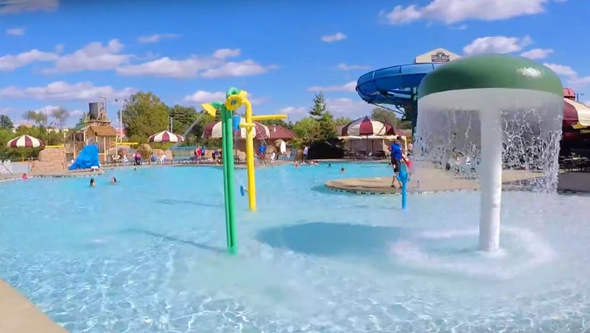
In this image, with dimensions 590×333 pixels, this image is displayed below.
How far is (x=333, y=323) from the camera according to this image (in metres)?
4.04

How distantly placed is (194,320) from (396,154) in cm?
856

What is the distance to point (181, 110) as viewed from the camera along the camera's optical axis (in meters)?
71.8

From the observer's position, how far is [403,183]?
9.44 metres

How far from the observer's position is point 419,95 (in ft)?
18.6

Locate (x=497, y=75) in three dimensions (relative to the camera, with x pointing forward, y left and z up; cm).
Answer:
(485, -201, 90)

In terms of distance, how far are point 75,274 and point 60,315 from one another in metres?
1.39

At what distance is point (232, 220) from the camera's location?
20.5 feet

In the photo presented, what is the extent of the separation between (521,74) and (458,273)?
2127mm

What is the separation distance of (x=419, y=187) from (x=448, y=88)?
24.9 feet

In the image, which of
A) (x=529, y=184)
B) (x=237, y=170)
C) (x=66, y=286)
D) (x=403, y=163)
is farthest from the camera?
(x=237, y=170)

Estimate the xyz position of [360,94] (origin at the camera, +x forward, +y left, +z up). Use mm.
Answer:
(17406, -2326, 2548)

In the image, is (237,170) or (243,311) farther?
(237,170)

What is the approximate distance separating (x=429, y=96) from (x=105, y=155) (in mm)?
28439

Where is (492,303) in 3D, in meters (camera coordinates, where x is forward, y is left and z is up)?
(4.35, -1.75, -1.21)

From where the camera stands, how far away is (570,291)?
4582 millimetres

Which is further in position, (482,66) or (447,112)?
(447,112)

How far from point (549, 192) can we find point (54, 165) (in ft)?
69.5

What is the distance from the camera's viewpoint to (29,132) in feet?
144

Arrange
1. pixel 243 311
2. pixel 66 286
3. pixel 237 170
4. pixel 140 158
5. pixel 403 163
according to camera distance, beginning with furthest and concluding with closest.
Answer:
pixel 140 158 → pixel 237 170 → pixel 403 163 → pixel 66 286 → pixel 243 311

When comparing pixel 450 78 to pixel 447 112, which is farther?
pixel 447 112

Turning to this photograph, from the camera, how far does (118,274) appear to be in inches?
221

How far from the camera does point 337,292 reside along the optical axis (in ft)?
15.6
